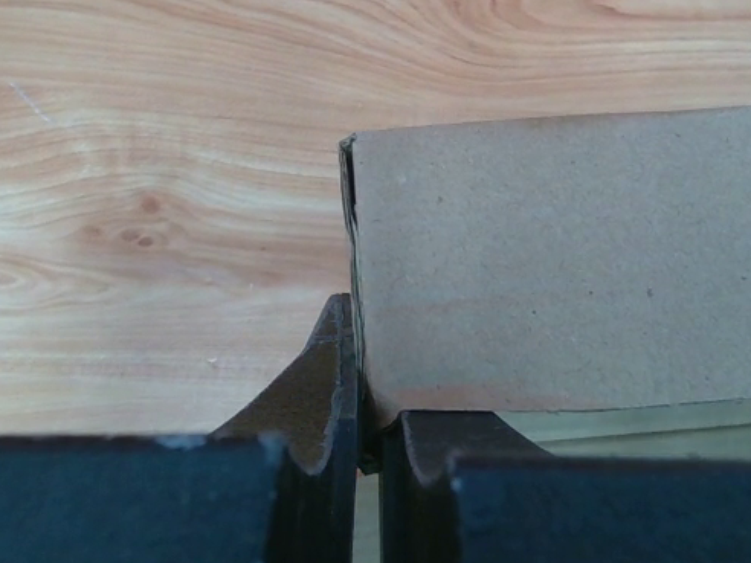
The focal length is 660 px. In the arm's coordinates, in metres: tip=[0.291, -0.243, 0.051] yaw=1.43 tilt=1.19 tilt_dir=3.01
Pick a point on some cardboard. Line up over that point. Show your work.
Cardboard: pixel (614, 260)
Spot straight below the gripper: (370, 312)
Offset right in the picture: about 0.037 m
Offset up in the picture: about -0.002 m
Picture right, in the arm's axes = (cos(yaw), sin(yaw)) = (cos(1.43), sin(1.43)) = (0.140, 0.990)
Picture up, in the arm's axes = (-sin(yaw), cos(yaw)) = (-0.990, 0.140)
Move = offset right * picture right + offset up * picture up = 0.037 * (0.140, 0.990) + (-0.002) * (-0.990, 0.140) = (0.007, 0.036) m
Target = tip + move = (0.291, -0.243) + (0.007, 0.036) = (0.298, -0.207) m
Length of the move = sqrt(0.007^2 + 0.036^2) = 0.037 m
Lined up before the move (within 0.02 m)? 0.037 >= 0.02, so no
